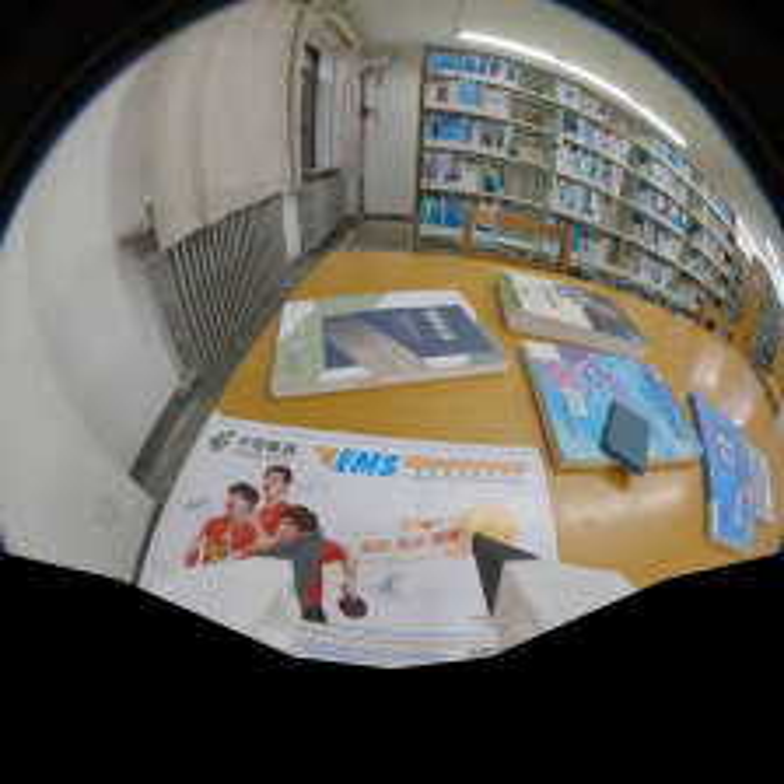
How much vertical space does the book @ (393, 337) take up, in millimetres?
19
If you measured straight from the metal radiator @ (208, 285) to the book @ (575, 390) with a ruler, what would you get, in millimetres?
1433
